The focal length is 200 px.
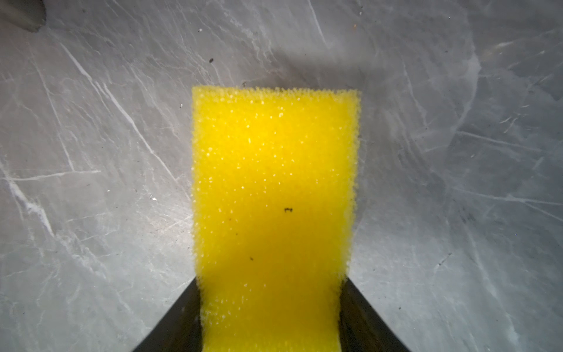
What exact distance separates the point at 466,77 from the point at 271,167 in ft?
0.547

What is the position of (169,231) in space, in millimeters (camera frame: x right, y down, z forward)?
(-85, 44, 158)

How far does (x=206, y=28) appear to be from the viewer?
0.475ft

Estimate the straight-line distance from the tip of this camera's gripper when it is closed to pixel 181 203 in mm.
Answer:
100

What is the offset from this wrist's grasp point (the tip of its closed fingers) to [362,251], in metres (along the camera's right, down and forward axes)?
(0.068, 0.008, 0.061)

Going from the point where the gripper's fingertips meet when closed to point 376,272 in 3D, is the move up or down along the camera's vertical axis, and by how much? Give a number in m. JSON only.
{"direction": "down", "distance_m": 0.023}

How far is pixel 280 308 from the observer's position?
0.089 metres

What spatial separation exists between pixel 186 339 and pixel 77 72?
189 millimetres

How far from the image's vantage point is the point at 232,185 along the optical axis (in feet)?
0.288

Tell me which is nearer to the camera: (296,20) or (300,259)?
(300,259)

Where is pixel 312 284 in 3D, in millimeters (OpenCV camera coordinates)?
(16, 46, 88)

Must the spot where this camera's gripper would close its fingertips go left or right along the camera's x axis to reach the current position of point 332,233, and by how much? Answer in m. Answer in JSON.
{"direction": "right", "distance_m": 0.024}

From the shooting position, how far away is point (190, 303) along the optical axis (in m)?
0.076

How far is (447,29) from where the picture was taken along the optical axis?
142mm

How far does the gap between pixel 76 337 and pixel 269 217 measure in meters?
0.212

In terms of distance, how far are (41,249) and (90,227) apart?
0.149 feet

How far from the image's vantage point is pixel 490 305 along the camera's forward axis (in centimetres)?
15.8

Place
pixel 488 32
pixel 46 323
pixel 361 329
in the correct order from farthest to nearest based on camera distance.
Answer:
pixel 46 323
pixel 488 32
pixel 361 329

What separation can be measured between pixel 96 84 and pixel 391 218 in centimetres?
24.5

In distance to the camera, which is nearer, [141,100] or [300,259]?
[300,259]

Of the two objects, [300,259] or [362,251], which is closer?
[300,259]

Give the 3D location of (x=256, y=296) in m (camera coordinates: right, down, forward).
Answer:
(-0.009, 0.052, 0.089)

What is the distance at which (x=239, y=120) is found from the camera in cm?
8.6

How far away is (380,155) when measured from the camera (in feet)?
0.493

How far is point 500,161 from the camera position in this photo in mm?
149

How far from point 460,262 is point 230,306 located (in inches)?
7.07

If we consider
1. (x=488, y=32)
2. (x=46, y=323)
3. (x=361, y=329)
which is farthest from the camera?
(x=46, y=323)
